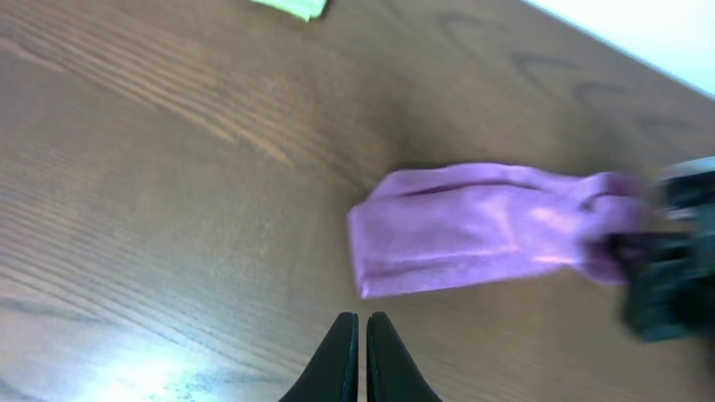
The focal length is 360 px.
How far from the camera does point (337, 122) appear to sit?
0.376 metres

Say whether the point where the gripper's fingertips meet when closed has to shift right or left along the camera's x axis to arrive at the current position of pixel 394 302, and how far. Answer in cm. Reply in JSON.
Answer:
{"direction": "right", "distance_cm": 3.4}

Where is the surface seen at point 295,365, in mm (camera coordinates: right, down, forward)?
(-56, 142, 312)

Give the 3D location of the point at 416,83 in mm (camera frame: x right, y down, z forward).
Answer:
(63, -134, 411)

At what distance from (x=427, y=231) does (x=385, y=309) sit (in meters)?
0.085

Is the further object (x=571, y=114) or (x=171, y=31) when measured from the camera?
(x=571, y=114)

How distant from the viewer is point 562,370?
1.213 ft

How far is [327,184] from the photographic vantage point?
0.357 m

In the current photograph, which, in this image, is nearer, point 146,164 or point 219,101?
point 146,164

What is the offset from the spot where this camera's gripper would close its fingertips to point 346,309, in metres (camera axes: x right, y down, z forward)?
(-0.011, 0.066, 0.238)

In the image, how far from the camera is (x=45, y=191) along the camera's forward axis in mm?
298

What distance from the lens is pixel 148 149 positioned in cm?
32.5

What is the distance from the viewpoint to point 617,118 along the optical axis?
18.65 inches

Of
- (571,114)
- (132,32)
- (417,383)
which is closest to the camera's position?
(417,383)

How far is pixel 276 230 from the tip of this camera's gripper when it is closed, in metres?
0.252

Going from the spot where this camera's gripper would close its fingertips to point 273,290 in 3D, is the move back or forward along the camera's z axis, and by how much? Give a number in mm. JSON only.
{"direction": "forward", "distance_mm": 227}

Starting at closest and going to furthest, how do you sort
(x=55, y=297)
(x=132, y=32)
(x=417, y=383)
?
(x=417, y=383) < (x=55, y=297) < (x=132, y=32)

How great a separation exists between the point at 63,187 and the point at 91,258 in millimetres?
66

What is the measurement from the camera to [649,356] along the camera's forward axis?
0.398 meters

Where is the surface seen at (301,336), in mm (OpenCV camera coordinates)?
(-52, 119, 319)

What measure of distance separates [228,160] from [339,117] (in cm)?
11.9

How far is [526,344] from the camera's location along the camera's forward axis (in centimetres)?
36.7

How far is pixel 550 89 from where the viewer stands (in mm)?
457

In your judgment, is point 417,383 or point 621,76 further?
point 621,76

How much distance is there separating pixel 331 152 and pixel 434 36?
20.2 cm

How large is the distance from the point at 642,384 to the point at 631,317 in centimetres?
19.4

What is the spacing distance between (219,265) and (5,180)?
18.3 centimetres
